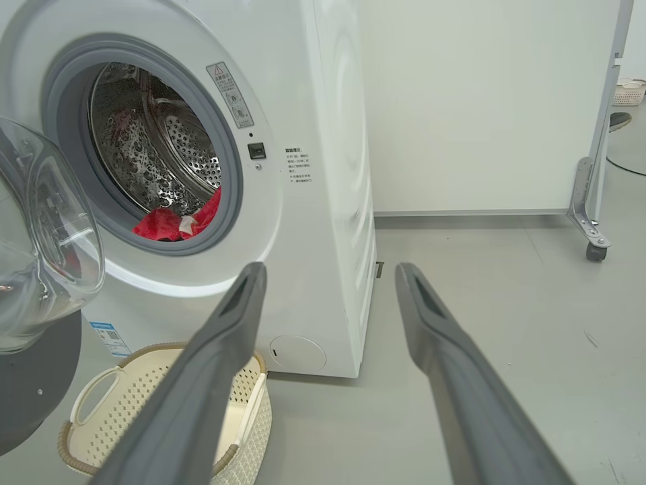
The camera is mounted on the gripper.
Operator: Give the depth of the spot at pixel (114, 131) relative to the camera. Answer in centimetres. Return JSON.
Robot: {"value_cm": 62.7}
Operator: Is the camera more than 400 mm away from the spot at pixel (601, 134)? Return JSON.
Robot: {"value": true}
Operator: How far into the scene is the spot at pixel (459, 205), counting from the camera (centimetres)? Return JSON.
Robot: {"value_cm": 102.9}
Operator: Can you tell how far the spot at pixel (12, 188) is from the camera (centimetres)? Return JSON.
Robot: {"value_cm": 32.3}
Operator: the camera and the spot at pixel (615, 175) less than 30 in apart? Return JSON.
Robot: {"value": false}
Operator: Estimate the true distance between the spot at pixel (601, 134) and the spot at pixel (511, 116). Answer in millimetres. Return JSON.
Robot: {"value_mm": 235}
